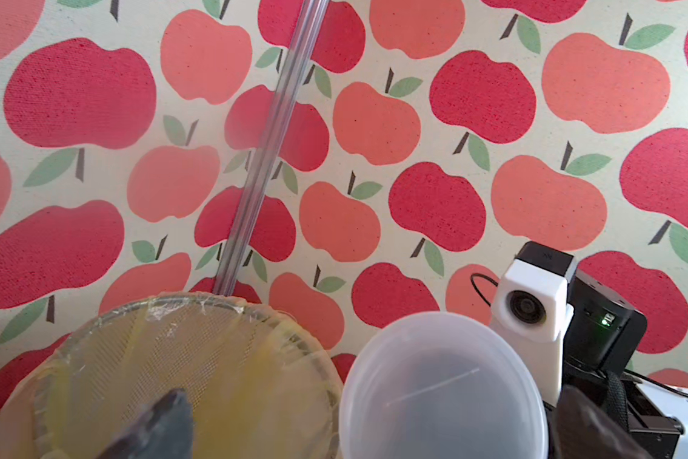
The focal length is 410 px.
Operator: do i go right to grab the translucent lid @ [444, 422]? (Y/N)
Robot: Y
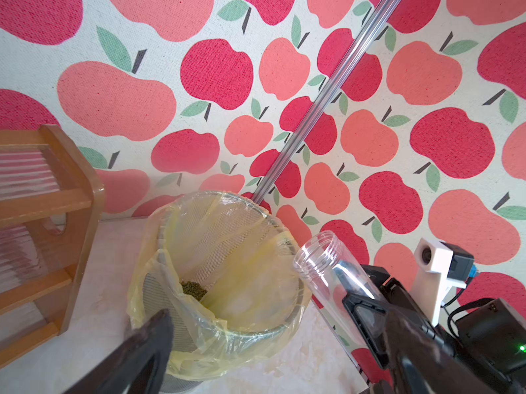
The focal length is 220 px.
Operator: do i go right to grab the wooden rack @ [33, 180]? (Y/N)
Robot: N
